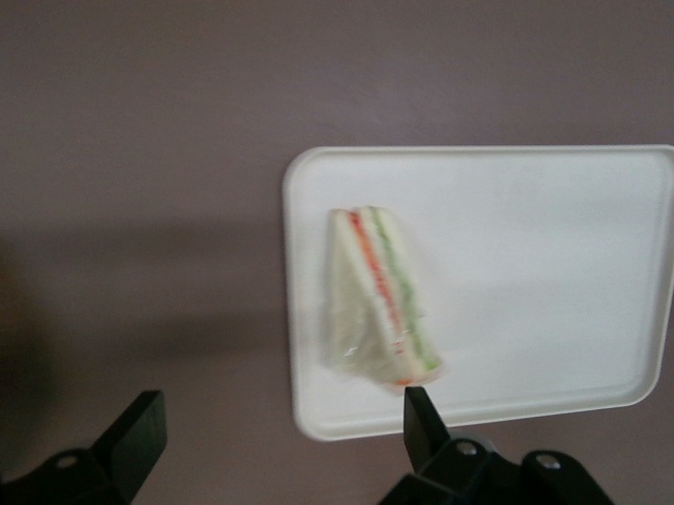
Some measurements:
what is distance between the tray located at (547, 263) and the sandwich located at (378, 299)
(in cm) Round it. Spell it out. Nineteen centimetres.
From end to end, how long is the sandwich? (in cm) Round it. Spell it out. Fifteen centimetres.
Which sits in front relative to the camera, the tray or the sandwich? The sandwich.
